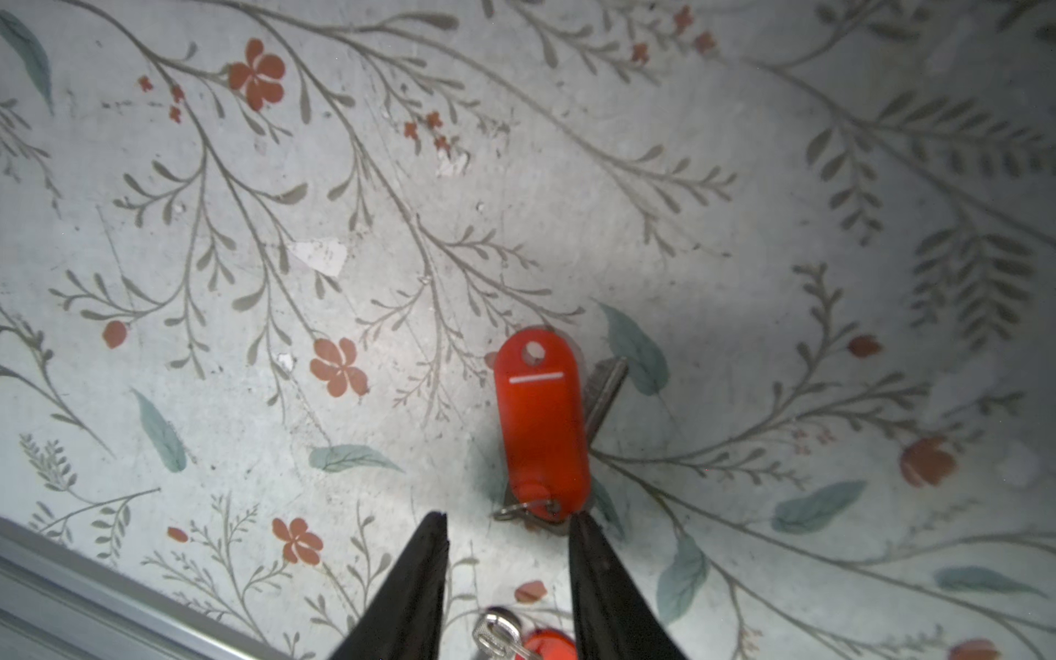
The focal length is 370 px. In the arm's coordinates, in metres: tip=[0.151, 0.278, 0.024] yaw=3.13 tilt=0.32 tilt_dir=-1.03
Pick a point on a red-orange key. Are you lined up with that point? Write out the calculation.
Red-orange key: at (537, 374)
Going straight down, the gripper lands at: (513, 496)
Offset right in the picture ≈ 0.007 m
Offset up in the picture ≈ 0.037 m
Picture right, in the arm's axes = (cos(yaw), sin(yaw)) = (cos(3.13), sin(3.13)) = (-1.000, 0.012)
Picture up, in the arm's axes = (-sin(yaw), cos(yaw)) = (-0.012, -1.000)
Move = offset right × picture right + offset up × picture up = 0.007 × (-1.000, 0.012) + 0.037 × (-0.012, -1.000) = (-0.007, -0.037) m
Target = tip + move = (0.151, 0.278) + (-0.007, -0.037) = (0.144, 0.241) m
Length of the move = √((-0.007)² + (-0.037)²) = 0.038 m
Lined up (within 0.02 m)? 0.038 ≥ 0.02, so no
